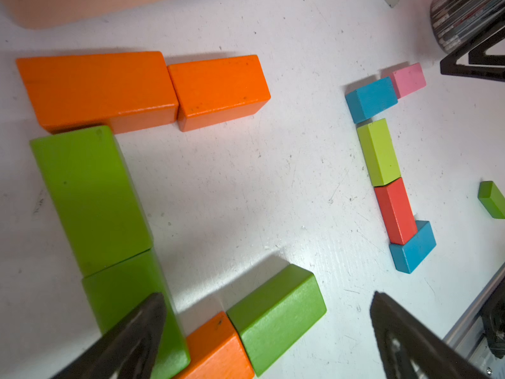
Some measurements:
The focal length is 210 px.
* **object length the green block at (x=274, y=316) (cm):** 6
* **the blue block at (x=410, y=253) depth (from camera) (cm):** 22
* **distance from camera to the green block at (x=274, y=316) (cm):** 13
